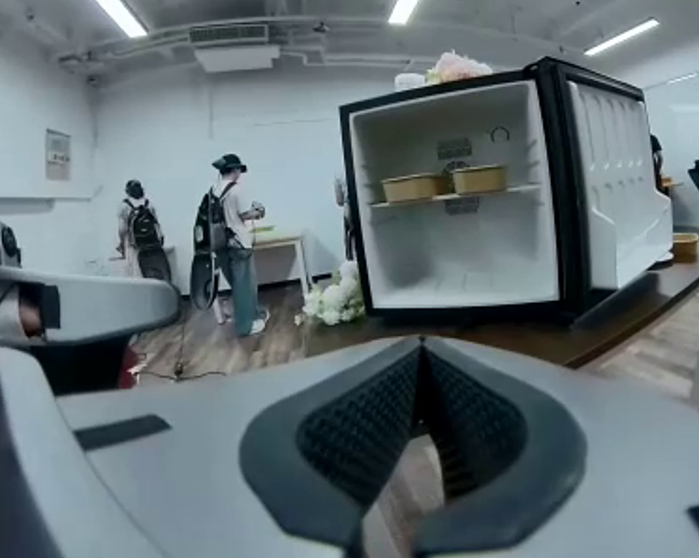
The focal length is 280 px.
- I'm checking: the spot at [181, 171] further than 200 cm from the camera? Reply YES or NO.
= YES
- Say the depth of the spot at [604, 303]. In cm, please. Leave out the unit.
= 45.6
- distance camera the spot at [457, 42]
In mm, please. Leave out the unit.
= 2918
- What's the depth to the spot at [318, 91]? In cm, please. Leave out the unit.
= 334.4
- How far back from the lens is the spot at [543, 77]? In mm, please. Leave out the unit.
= 308
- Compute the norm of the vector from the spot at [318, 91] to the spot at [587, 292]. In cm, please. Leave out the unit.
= 399.6
